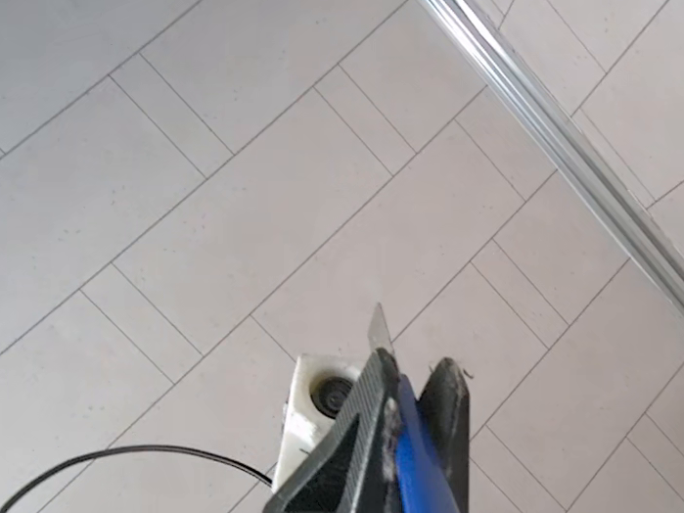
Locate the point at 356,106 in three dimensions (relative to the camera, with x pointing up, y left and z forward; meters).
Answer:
(0.145, -0.023, 0.782)

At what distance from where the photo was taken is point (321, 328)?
2.319ft

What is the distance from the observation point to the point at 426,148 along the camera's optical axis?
77.6 centimetres

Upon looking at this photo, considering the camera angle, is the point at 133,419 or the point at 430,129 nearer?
the point at 133,419

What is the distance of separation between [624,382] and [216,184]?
1.606 ft

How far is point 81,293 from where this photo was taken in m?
0.698

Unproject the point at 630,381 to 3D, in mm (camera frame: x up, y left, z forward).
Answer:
(-135, -337, 717)

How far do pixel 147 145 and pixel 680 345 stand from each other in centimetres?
62.1

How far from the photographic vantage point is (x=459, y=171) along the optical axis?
30.35 inches

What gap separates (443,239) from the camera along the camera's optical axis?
74.7 centimetres

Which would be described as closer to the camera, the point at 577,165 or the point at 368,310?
the point at 368,310

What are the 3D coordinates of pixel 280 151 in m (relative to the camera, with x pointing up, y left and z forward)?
(0.094, 0.057, 0.760)

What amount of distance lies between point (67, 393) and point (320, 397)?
1.560 feet

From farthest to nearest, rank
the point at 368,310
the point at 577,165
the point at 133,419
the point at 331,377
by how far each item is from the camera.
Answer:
the point at 577,165
the point at 368,310
the point at 133,419
the point at 331,377

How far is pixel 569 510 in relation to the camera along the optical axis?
2.188ft

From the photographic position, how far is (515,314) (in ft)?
2.390

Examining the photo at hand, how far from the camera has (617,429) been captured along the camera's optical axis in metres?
0.698

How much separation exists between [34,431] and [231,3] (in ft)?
1.484

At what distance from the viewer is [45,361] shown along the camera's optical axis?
0.676 meters

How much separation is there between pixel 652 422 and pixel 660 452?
0.035 m

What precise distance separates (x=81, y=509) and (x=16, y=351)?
0.149m

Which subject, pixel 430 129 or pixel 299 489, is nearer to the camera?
pixel 299 489

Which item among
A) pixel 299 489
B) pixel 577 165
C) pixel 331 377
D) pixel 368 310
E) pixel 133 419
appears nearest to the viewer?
pixel 299 489
